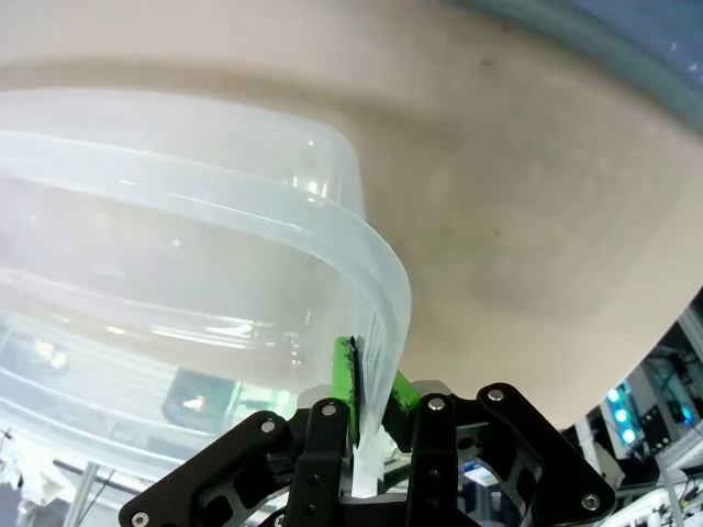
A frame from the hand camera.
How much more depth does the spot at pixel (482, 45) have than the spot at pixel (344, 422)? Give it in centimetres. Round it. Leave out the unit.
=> 5
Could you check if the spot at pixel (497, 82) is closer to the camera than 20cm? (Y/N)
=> Y
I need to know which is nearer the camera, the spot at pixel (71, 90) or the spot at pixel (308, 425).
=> spot at pixel (308, 425)
